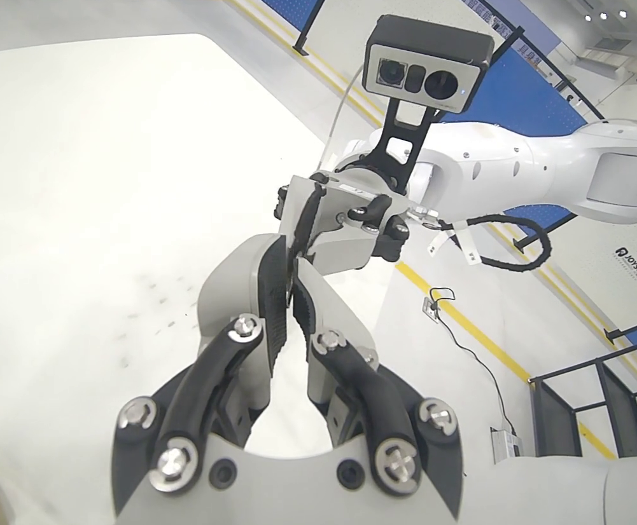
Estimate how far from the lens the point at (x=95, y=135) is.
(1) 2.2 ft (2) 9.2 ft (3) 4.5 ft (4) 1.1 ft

(4)

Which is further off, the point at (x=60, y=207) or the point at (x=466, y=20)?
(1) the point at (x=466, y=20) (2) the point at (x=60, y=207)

(1)

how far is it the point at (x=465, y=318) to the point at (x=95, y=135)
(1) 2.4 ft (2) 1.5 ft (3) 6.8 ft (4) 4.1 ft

(3)

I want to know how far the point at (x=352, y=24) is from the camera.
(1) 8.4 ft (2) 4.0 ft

(1)

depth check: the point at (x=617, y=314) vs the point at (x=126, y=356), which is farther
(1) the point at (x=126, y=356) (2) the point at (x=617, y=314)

(2)

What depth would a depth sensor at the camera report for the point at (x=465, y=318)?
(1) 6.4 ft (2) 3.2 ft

(1)

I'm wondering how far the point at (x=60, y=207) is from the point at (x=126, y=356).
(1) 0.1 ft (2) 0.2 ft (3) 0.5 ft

(3)

